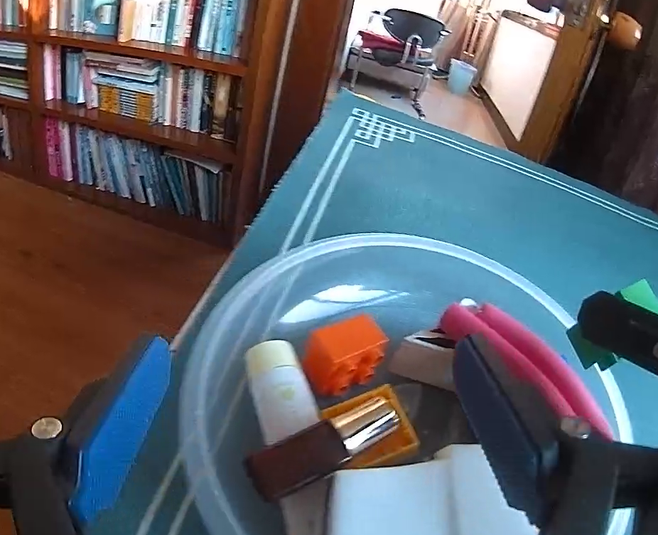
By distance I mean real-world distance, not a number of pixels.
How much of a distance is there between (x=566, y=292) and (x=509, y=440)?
28.3 cm

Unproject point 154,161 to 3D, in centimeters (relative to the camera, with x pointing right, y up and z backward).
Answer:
(-54.5, 32.5, -126.1)

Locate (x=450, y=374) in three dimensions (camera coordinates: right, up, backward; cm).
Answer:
(6.0, -5.4, -20.9)

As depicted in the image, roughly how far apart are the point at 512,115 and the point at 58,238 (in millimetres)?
2859

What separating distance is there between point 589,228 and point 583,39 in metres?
0.264

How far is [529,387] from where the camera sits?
3.55 inches

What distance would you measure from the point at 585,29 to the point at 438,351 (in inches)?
19.93

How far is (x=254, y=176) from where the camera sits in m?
1.299

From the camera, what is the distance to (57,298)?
3.377 ft

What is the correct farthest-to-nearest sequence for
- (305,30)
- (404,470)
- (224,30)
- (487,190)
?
(305,30), (224,30), (487,190), (404,470)

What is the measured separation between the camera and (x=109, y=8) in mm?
980

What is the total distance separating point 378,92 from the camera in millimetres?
2990

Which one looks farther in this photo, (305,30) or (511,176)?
(305,30)

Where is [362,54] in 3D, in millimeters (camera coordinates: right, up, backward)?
(237, 1437, -2718)

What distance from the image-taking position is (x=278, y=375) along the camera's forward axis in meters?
0.186

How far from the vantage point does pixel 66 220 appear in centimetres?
125.2

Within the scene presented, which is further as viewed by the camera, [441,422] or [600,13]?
[600,13]

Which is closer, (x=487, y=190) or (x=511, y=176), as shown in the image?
(x=487, y=190)

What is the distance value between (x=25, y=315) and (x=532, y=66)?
304.3 centimetres

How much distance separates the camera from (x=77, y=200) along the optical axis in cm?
133.6

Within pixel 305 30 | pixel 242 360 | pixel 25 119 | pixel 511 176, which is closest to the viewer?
pixel 242 360

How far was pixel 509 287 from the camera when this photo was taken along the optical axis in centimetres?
25.2
